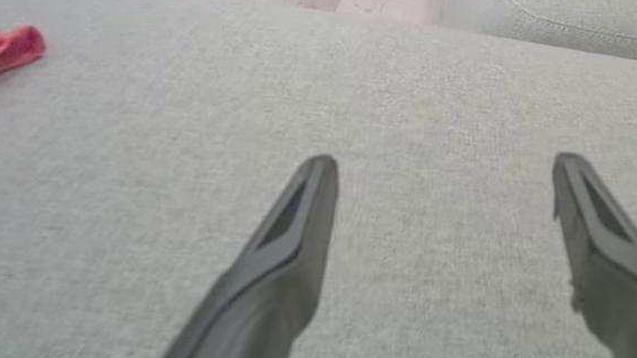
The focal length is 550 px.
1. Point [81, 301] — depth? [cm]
Estimated at 19.9 centimetres.
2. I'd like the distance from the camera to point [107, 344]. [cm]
18.8 centimetres from the camera.
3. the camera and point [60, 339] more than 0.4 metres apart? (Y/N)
N
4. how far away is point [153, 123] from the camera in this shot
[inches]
Maybe 10.8 inches.
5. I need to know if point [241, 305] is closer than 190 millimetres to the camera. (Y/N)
Y
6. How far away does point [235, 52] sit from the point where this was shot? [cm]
Roughly 33.7 centimetres.
